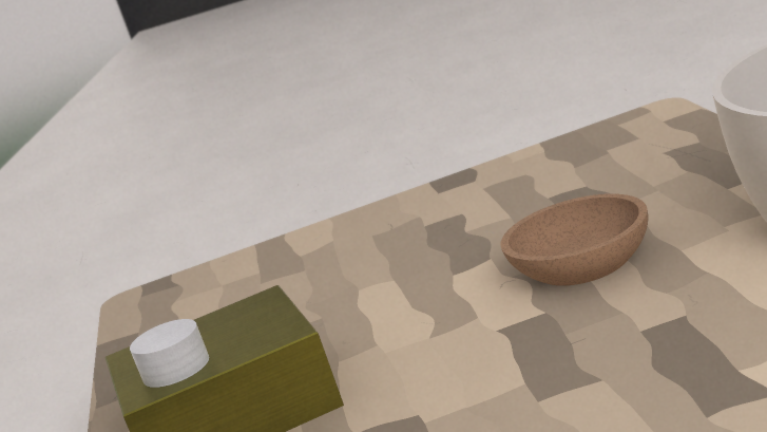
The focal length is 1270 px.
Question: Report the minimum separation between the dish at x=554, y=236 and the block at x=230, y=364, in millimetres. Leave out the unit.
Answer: 77

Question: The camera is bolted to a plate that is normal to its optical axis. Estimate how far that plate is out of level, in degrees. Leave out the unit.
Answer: 72

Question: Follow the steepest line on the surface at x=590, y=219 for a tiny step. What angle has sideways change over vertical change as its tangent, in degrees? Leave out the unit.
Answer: 32

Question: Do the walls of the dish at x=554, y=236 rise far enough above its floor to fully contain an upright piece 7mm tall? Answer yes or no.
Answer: Yes

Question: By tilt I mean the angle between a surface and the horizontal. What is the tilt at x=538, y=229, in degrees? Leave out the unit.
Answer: 66

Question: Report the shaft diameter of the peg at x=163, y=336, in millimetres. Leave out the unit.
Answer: 23

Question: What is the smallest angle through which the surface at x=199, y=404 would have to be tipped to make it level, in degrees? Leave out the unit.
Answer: 90

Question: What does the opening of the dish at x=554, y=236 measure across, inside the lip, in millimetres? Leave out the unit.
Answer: 49

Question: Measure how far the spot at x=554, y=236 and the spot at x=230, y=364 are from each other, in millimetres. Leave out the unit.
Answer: 143

